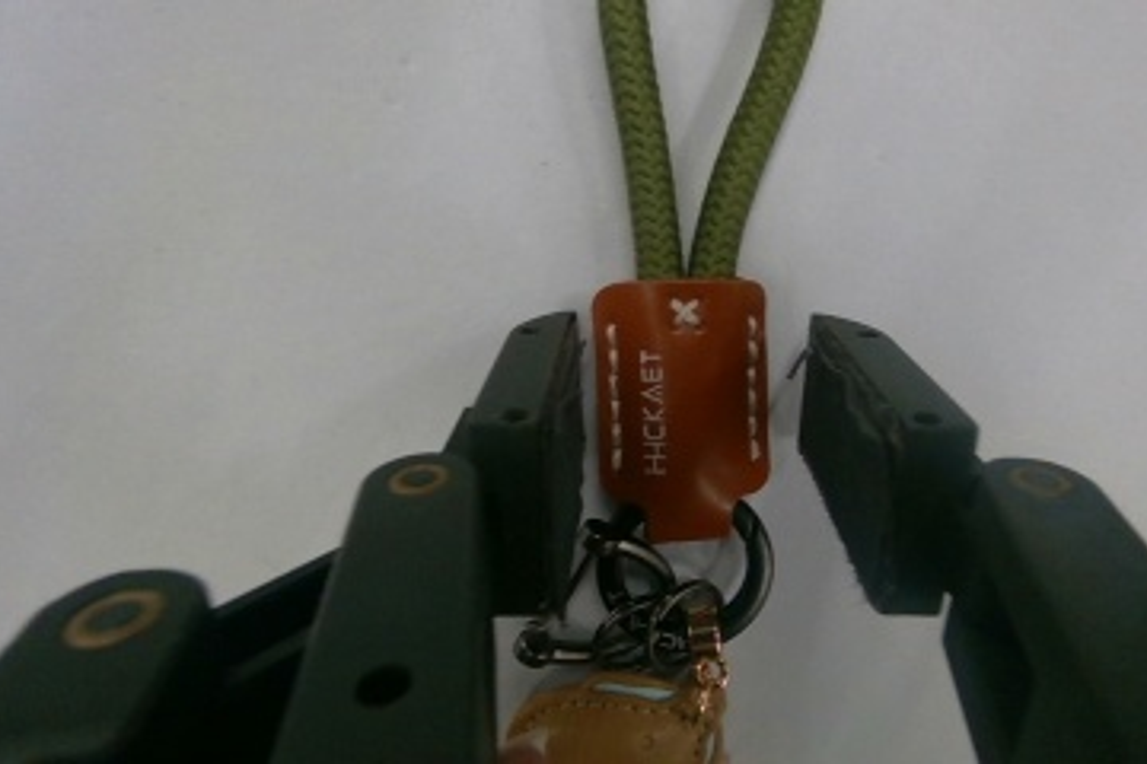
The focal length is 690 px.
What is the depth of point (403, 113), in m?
0.101
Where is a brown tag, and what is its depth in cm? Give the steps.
Location: (680, 332)
Opposite edges: (677, 280), (688, 541)
Size in the image = √((688 − 677)² + (541 − 280)²) = 261 px
Physical size ≈ 3.5 cm
Depth = focal length × physical size / size in the image = 690 × 3.5 / 261 = 9.3 cm
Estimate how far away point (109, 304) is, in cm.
9.9
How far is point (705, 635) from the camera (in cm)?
9.6
